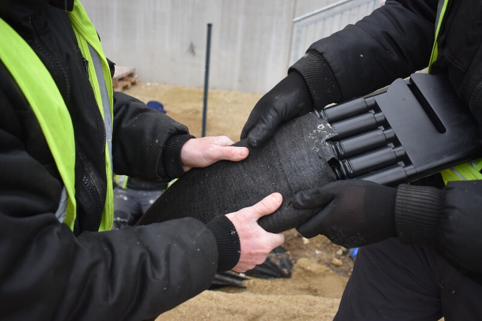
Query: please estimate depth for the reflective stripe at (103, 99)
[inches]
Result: About 35.7 in.
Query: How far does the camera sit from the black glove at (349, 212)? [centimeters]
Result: 86.8 cm or so.
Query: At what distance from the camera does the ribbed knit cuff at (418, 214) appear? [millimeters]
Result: About 844 mm.
